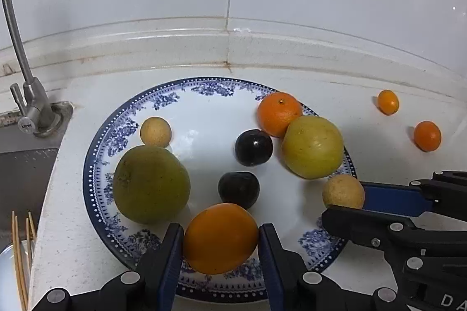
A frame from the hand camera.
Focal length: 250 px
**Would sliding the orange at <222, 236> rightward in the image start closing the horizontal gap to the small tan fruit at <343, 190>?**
yes

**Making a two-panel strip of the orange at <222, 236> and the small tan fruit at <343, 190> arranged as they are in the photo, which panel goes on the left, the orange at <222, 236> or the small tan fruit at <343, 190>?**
the orange

